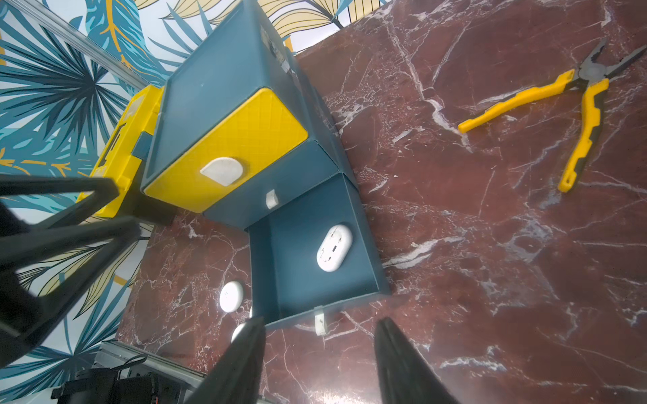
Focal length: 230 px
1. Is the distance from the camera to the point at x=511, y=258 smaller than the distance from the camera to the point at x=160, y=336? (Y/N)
Y
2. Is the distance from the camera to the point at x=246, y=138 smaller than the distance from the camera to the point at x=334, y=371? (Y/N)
Y
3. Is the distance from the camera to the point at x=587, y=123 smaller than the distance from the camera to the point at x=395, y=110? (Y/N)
Y
